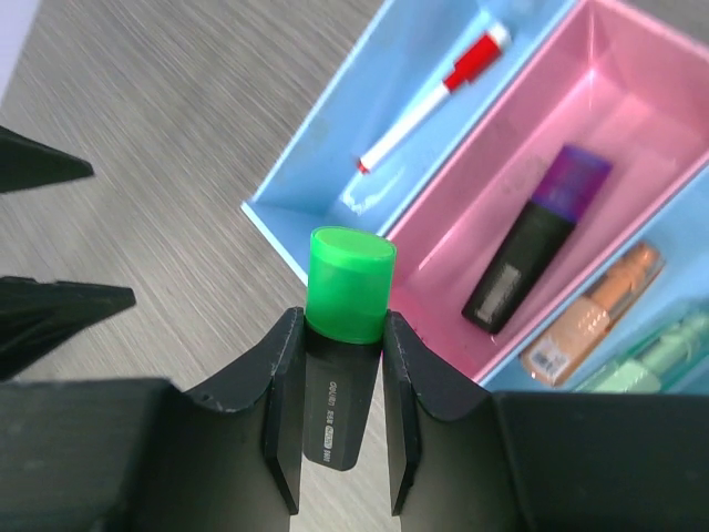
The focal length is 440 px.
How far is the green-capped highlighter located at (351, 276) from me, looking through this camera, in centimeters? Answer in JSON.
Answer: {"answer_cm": 11.9}
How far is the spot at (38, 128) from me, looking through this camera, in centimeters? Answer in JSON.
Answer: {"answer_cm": 45.9}
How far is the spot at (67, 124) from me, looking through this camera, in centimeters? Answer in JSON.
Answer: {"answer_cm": 43.6}
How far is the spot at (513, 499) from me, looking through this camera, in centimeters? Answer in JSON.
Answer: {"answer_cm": 3.6}
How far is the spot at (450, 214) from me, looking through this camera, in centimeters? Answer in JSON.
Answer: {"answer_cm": 24.0}
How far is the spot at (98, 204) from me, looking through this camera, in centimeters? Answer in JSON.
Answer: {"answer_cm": 41.6}
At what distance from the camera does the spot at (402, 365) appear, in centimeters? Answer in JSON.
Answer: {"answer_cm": 9.4}
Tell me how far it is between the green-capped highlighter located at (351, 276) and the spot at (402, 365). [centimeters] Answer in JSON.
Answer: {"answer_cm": 3.4}
